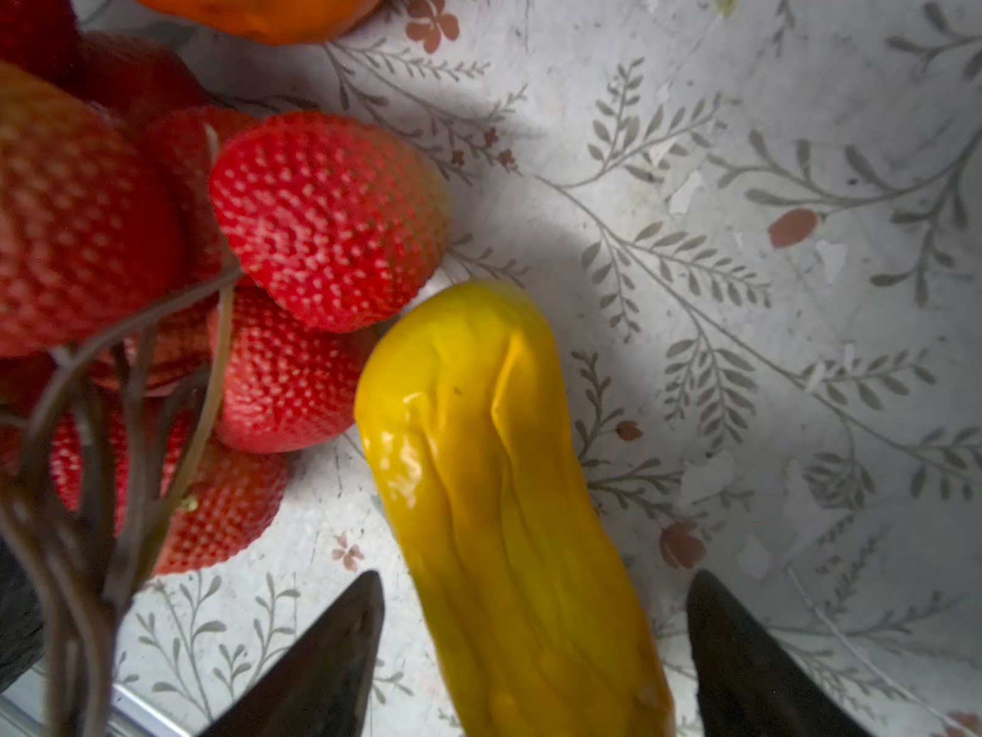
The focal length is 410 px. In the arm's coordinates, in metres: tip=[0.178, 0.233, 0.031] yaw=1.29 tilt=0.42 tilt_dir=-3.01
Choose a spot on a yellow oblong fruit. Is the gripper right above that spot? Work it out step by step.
Yellow oblong fruit: at (510, 498)
Going straight down, the gripper lands at: (533, 595)
Error right in the image: about -0.002 m
Error up in the image: about 0.028 m
Image right, in the arm's axes = (cos(yaw), sin(yaw)) = (cos(1.29), sin(1.29)) = (0.277, 0.961)
Image up, in the arm's axes = (-sin(yaw), cos(yaw)) = (-0.961, 0.277)
Move = error right * image right + error up * image up = -0.002 * (0.277, 0.961) + 0.028 * (-0.961, 0.277) = (-0.027, 0.006) m
Goal = tip + move = (0.178, 0.233) + (-0.027, 0.006) = (0.151, 0.239) m
Length of the move = sqrt((-0.027)^2 + 0.006^2) = 0.028 m
Lined up (within 0.02 m)? 0.028 >= 0.02, so no
